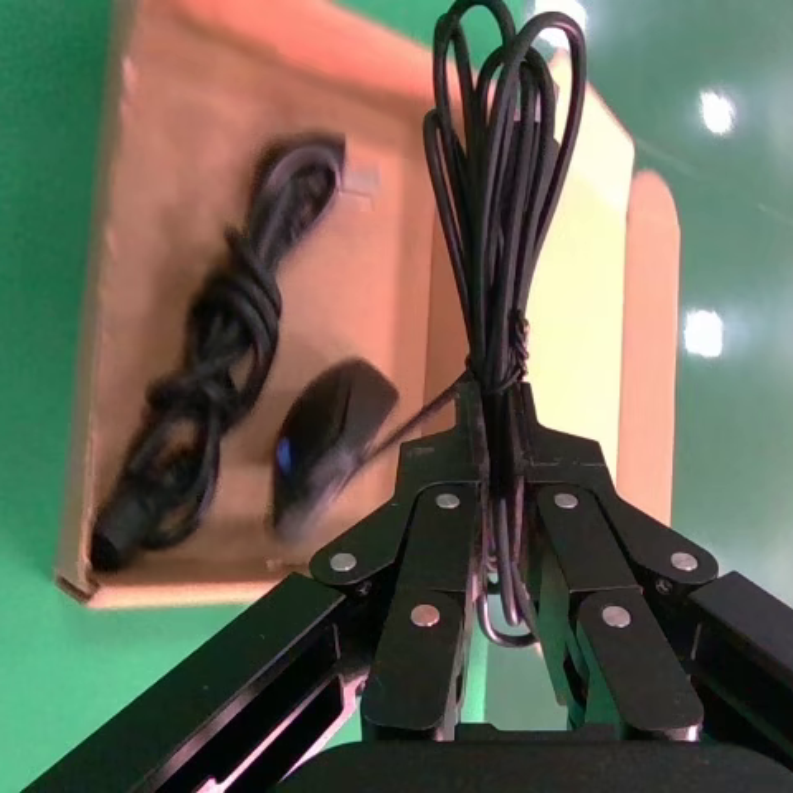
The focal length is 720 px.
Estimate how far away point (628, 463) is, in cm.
51.4
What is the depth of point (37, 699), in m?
0.277
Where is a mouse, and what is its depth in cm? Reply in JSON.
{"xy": [347, 400], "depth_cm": 33.9}
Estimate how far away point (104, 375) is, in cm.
28.7
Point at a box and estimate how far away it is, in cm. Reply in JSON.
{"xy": [235, 73], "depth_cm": 32.8}
